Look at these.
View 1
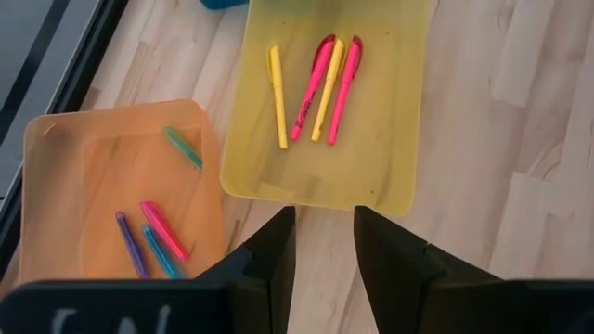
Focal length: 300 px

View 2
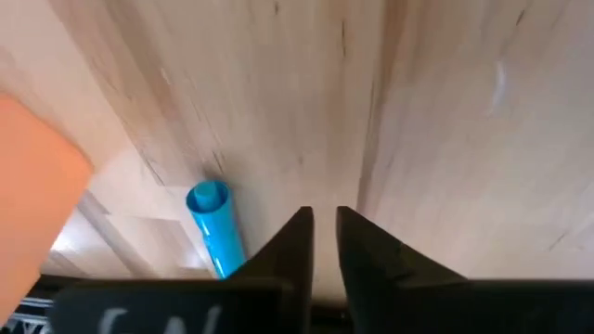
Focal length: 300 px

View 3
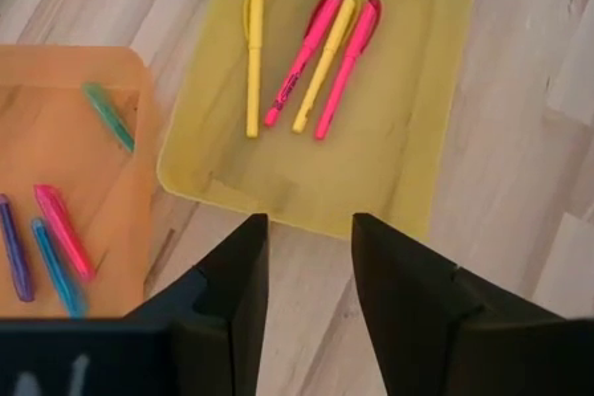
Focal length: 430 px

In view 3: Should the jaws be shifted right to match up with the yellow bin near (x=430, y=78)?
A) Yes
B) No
A
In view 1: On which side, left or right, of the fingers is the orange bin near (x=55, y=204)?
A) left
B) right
A
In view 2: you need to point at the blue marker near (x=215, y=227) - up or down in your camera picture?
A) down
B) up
A
